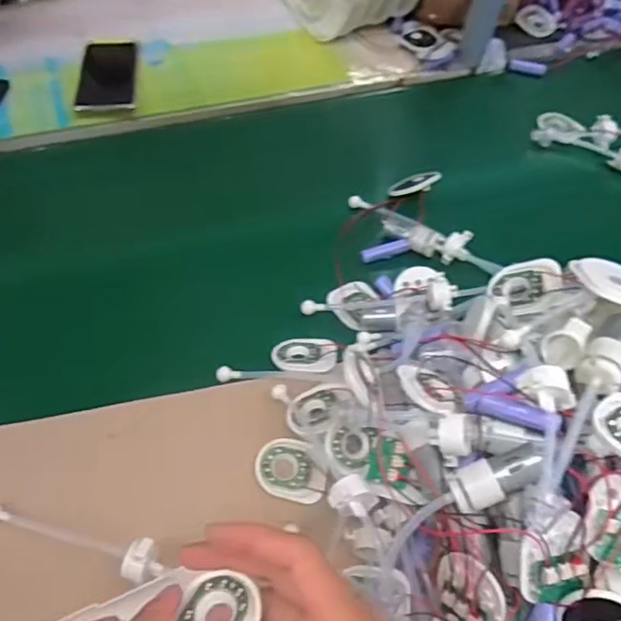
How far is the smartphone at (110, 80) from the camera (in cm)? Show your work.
Opposite edges: (106, 42), (106, 111)
Physical size across the view ≈ 9.3 cm
Size in the image = 111 − 42 = 69 px
Focal length ≈ 590 px
Depth = focal length × physical size ÷ size in the image = 590 × 9.3 ÷ 69 = 79.5 cm
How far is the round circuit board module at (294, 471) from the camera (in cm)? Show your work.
Opposite edges: (254, 472), (325, 472)
Physical size across the view ≈ 5.8 cm
Size in the image = 325 − 254 = 71 px
Depth = focal length × physical size ÷ size in the image = 590 × 5.8 ÷ 71 = 48.2 cm
